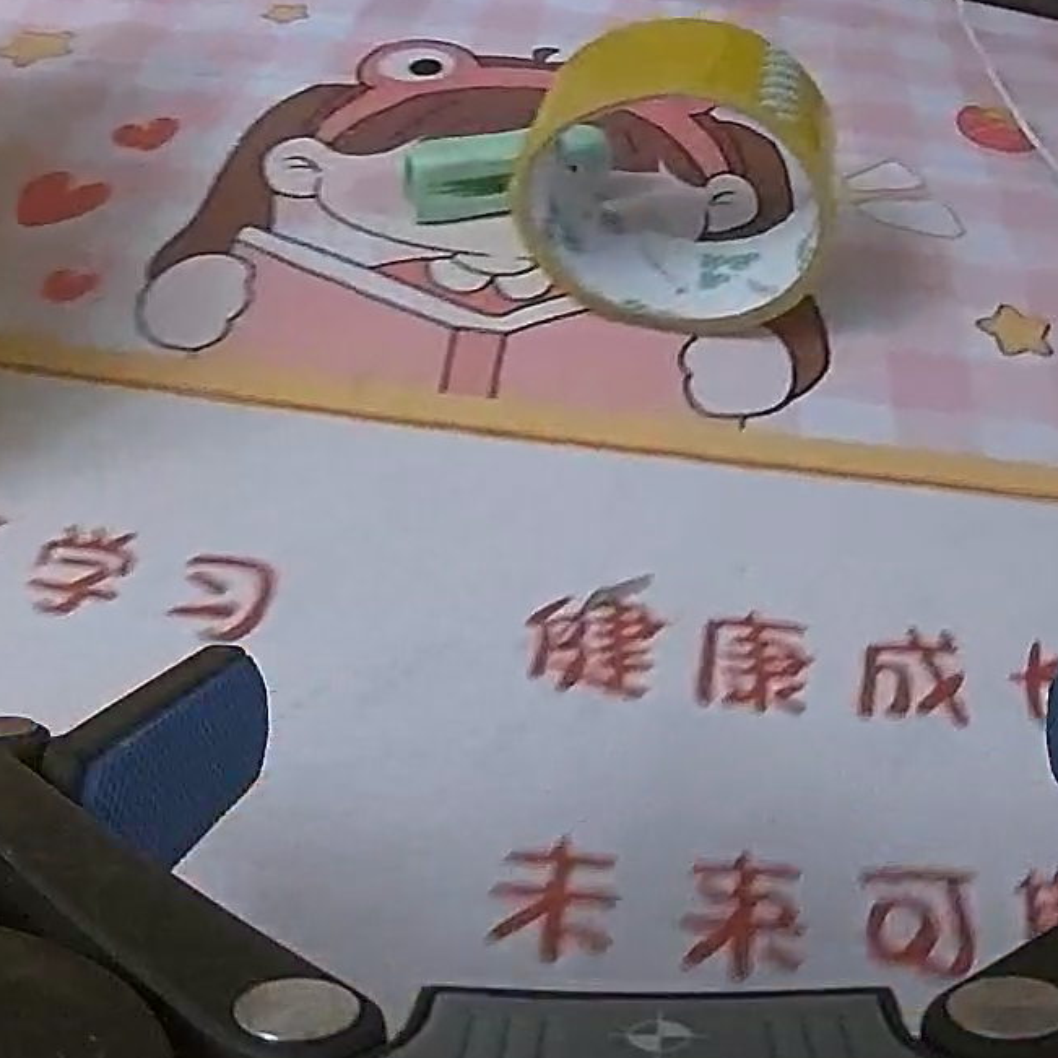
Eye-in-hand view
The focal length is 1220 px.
**Question:** Split the photo with one vertical cut so the yellow tape roll and the mint-green clip land in different parts: is the yellow tape roll in the right or left part?
**Answer:** right

**Question:** If a sheet were pulled sideways across the picture so it covered the mint-green clip before the yellow tape roll, which side would it come from, left or right?
**Answer:** left

